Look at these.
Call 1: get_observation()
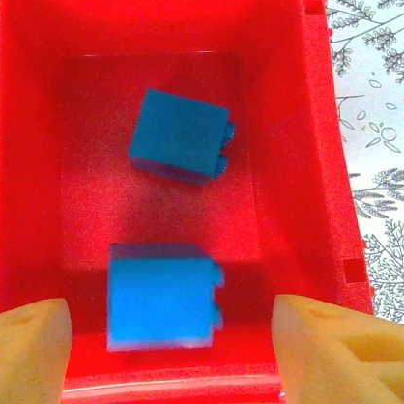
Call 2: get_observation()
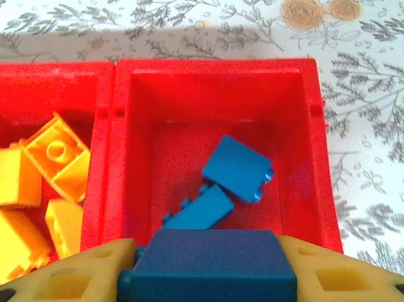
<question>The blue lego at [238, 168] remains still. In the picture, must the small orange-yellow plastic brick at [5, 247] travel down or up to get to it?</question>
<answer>up</answer>
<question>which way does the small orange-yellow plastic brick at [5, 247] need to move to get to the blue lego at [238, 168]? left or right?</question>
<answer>right</answer>
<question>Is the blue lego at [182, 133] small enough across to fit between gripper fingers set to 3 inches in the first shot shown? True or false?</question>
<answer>true</answer>
